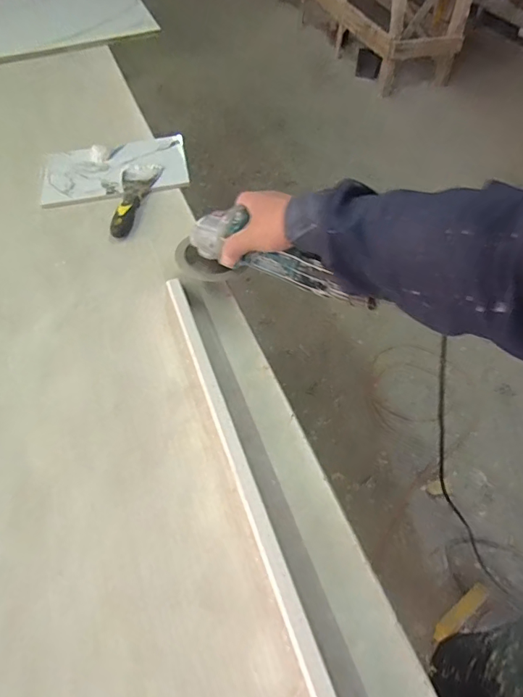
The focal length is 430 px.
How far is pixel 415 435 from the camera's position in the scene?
1.444 metres

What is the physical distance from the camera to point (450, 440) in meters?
1.448

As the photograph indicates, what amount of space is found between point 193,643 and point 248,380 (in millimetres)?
272

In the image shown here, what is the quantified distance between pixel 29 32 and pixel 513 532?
244.5 centimetres

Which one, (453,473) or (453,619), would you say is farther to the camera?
(453,473)

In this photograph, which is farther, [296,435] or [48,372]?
[48,372]

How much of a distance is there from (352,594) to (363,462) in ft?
3.379

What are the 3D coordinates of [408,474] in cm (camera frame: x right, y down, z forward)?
(46.7, 40.0, 135.8)

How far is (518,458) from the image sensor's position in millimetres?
1427

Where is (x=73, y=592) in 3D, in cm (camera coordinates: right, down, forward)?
(-17.7, 22.9, 40.3)

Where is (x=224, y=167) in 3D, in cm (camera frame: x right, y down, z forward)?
(-20.6, -100.2, 236.9)

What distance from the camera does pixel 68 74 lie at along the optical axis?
1.138m

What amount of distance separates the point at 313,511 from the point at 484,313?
0.827 ft

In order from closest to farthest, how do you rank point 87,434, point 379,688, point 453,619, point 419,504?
point 379,688, point 87,434, point 453,619, point 419,504

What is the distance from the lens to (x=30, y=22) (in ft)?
5.316

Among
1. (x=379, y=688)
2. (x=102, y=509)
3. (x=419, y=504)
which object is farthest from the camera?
(x=419, y=504)

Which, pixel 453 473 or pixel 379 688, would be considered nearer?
pixel 379 688

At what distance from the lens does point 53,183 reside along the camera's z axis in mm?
792

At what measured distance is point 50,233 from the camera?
0.717 metres

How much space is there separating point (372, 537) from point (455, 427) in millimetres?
499

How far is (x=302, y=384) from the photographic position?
1.540 meters

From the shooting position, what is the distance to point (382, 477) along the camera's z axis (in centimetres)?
135.4

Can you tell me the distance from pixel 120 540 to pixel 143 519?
28mm
